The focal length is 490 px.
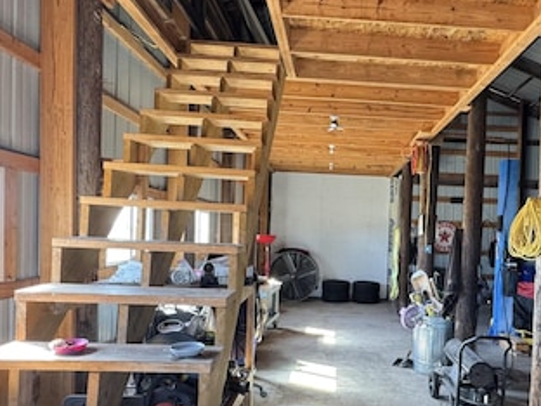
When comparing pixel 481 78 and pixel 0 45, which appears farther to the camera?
pixel 481 78

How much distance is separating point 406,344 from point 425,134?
10.2ft

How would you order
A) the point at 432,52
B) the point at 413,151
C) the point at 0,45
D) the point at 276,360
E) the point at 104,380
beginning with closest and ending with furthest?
1. the point at 104,380
2. the point at 0,45
3. the point at 432,52
4. the point at 276,360
5. the point at 413,151

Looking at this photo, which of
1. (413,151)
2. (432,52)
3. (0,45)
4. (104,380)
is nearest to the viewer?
(104,380)

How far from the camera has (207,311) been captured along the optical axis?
4003 millimetres

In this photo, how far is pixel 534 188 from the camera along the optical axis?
35.2 feet

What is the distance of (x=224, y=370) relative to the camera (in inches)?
80.6

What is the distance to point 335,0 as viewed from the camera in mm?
3055

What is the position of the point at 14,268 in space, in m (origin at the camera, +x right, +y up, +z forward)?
(-1.27, -0.35, 2.77)

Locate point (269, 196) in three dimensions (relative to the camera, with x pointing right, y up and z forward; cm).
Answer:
(8, 11, 1205)

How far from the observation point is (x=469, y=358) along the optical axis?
163 inches

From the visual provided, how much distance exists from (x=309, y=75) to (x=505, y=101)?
337 inches

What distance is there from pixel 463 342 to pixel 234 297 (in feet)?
9.31

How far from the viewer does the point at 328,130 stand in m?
6.82

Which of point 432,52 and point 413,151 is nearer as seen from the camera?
point 432,52

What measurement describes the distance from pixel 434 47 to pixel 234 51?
181 cm

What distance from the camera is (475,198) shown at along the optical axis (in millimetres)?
6266

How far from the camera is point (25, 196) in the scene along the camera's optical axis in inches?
114

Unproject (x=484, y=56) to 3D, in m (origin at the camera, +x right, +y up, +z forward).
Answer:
(1.56, 1.06, 3.43)

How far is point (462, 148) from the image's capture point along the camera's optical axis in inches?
442

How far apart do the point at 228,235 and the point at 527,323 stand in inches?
178

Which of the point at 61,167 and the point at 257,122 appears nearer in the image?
the point at 61,167

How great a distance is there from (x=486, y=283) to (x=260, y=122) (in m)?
7.96
